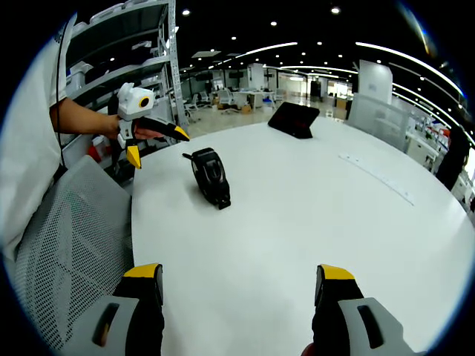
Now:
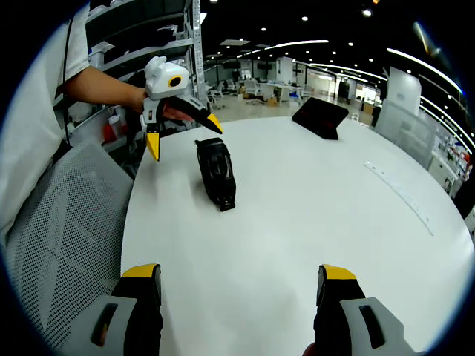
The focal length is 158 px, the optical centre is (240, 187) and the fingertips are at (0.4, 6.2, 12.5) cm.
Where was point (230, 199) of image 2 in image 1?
[226, 198]
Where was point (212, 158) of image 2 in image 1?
[208, 164]
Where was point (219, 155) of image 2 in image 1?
[213, 161]
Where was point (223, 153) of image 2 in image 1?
[216, 160]
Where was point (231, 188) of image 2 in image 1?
[225, 189]
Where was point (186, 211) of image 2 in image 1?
[187, 213]
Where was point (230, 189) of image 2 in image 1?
[225, 190]
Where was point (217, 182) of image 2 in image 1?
[213, 185]
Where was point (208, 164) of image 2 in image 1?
[204, 170]
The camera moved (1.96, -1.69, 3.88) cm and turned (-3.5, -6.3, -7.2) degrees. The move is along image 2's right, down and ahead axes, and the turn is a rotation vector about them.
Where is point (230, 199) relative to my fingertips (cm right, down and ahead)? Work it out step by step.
Match in image 1: (226, 198)
Lens distortion: small
With the camera's turn undone = (226, 198) rotated by (3.5, 6.3, 7.2) degrees = (243, 188)
Disparity in x = 243 − 230 = 13 px
Pixels from centre = 243 − 240 = 3 px
Depth = (focal length × move right − pixels from centre × move ahead) / disparity = (158 × 1.96 − 3 × 3.88) / 13 = (309.68 − 11.64) / 13 = 298.04 / 13 = 22.9 cm
Right of the camera = (x − centre x) × depth / focal length = (230 − 240) × 22.9 / 158 = -1.4 cm
Down from the camera = (y − centre y) × depth / focal length = (199 − 187) × 22.9 / 158 = 1.7 cm
Offset = (right, down, depth) − fingertips = (-1.4, 1.7, 22.9) − (0.4, 6.2, 12.5) = (-1.8, -4.5, 10.4) cm
Between the fingers? no
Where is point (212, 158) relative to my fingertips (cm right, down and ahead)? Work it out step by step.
Match in image 1: (208, 164)
Lens distortion: small
With the camera's turn undone = (208, 164) rotated by (3.5, 6.3, 7.2) degrees = (229, 152)
Disparity in x = 229 − 212 = 17 px
Pixels from centre = 229 − 240 = -11 px
Depth = (focal length × move right − pixels from centre × move ahead) / disparity = (158 × 1.96 − (-11) × 3.88) / 17 = (309.68 − (-42.68)) / 17 = 352.36 / 17 = 20.7 cm
Right of the camera ≈ -3.7 cm
Down from the camera ≈ -4.0 cm
Offset = (right, down, depth) − fingertips = (-3.7, -4.0, 20.7) − (0.4, 6.2, 12.5) = (-4.1, -10.2, 8.2) cm
Between the fingers? no
